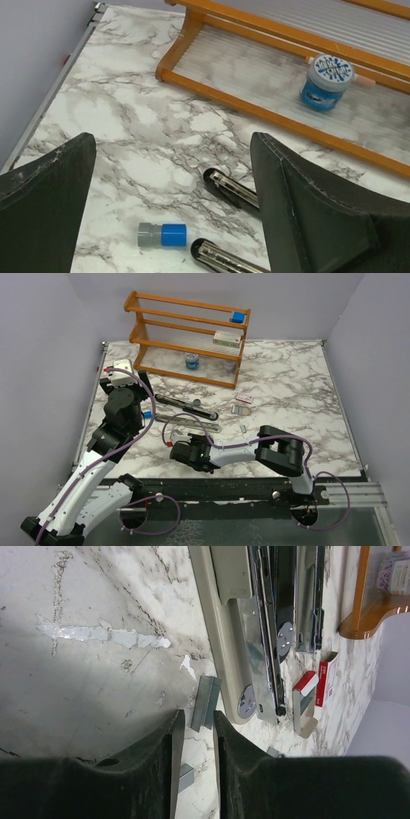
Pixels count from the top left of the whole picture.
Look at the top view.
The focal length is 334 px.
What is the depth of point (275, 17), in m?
0.511
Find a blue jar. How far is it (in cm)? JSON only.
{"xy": [326, 82], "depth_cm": 49.4}
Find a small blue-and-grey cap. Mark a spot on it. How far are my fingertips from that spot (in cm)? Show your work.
Where the fingertips would meet: pixel (174, 139), depth ~ 14.9 cm
Small blue-and-grey cap: pixel (161, 235), depth ~ 41.1 cm
Ahead = object depth - fingertip depth = 41.1 - 14.9 = 26.2 cm
Right of the fingertips ~ -2.9 cm
Down from the fingertips ~ 15.2 cm
Total distance = sqrt(ahead**2 + right**2 + down**2) = sqrt(26.2**2 + (-2.9)**2 + 15.2**2) = 30.4 cm
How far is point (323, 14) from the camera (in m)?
0.487
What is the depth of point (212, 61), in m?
0.624
